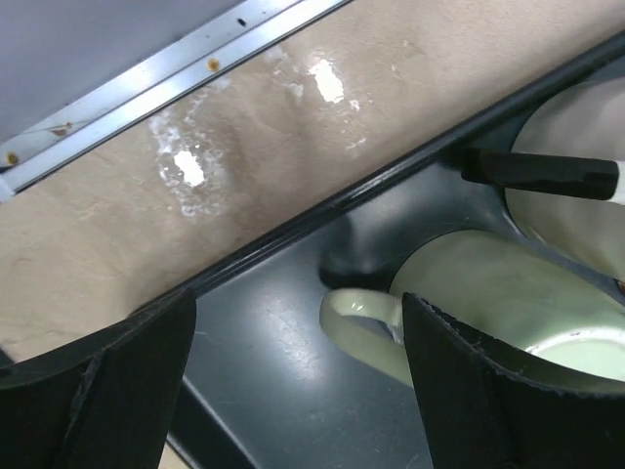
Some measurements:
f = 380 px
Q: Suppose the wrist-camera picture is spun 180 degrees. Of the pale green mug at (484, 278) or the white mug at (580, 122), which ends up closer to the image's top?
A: The pale green mug.
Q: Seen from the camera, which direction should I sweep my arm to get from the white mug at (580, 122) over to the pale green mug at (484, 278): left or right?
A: Left.
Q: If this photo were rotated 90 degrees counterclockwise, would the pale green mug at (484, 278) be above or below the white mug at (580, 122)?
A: Below.
